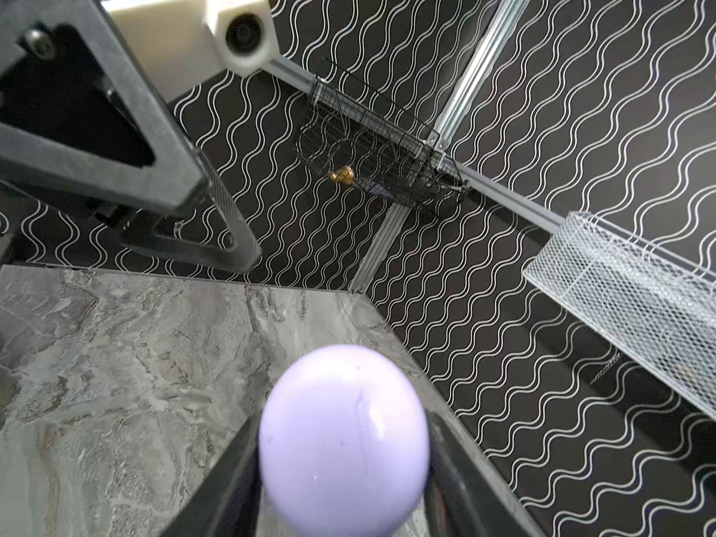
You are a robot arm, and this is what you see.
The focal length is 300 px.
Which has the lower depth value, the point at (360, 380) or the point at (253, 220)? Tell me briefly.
The point at (360, 380).
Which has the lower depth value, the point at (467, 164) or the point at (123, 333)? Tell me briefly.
The point at (123, 333).
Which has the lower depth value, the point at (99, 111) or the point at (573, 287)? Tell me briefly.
The point at (99, 111).
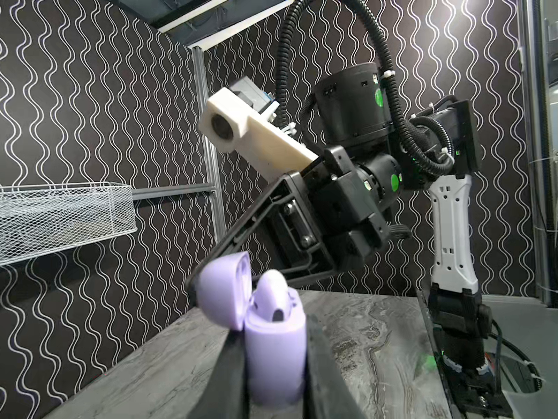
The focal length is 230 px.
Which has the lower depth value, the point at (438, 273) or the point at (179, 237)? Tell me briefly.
The point at (438, 273).
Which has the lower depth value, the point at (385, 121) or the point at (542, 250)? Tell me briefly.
The point at (385, 121).
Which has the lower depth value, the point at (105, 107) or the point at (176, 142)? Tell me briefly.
The point at (105, 107).
